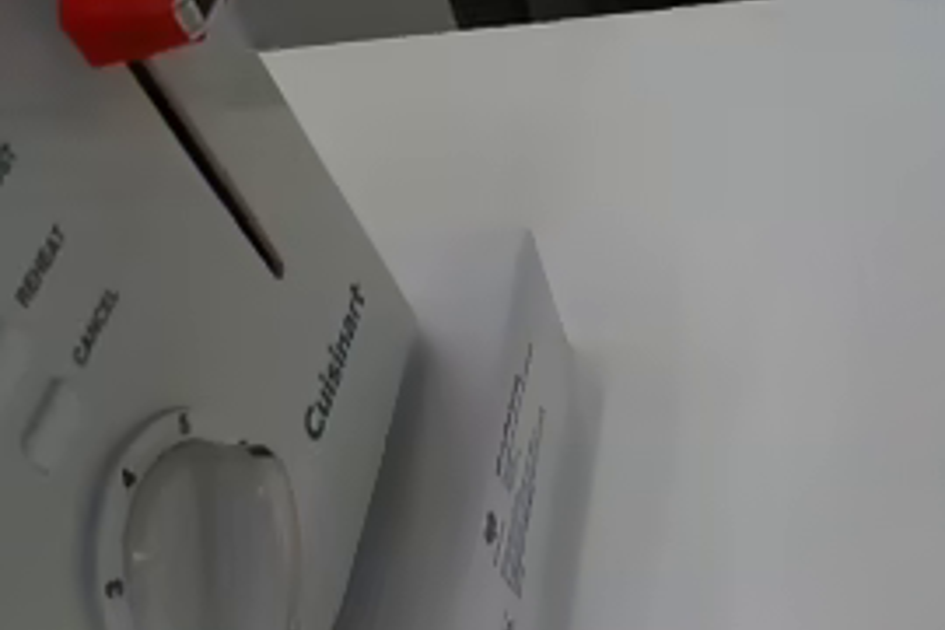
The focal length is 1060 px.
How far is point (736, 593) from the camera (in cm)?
28.9
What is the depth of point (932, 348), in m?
0.320
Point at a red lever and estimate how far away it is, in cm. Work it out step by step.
Position in the image: (113, 29)
Edge pixels: (68, 31), (204, 31)
Apparent size = 204 - 68 = 136 px
Actual size ≈ 2.0 cm
Depth = focal length * actual size / apparent size = 1060 * 2.0 / 136 = 15.6 cm
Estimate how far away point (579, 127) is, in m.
0.422
